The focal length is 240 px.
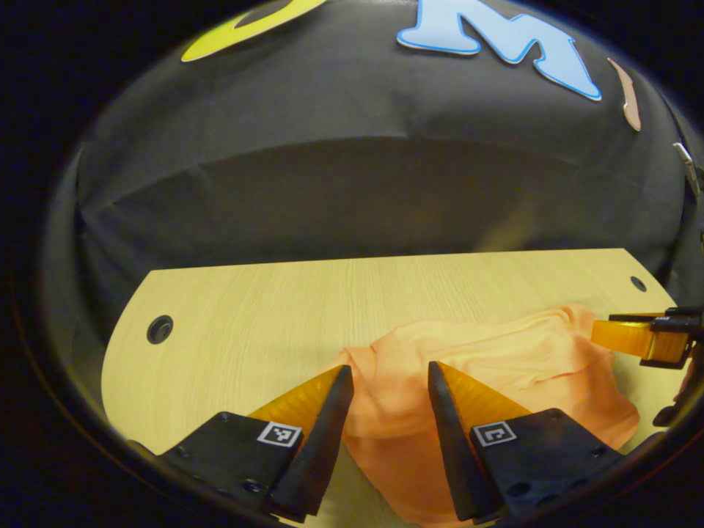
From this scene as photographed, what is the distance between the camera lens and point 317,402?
90 mm

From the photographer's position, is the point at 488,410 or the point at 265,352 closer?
the point at 488,410

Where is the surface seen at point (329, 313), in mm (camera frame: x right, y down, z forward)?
(-27, 65, 267)

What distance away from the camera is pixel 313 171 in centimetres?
27.5

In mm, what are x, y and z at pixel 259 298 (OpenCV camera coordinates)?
(-124, 50, 293)

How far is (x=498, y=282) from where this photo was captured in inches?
11.11

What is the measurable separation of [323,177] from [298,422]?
0.285 meters

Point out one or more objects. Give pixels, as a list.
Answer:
- orange shirt (501,366)

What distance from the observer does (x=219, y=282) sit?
0.322 metres

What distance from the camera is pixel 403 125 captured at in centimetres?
23.1

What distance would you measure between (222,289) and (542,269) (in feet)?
1.655

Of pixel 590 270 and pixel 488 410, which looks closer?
pixel 488 410

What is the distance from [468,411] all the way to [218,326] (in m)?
0.286

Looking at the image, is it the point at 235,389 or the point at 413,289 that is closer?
the point at 235,389

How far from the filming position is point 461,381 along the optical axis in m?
0.100

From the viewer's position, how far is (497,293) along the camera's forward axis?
0.266 m

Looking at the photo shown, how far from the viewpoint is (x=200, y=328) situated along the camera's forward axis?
0.821 feet

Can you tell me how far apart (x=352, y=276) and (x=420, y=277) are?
9.2 cm
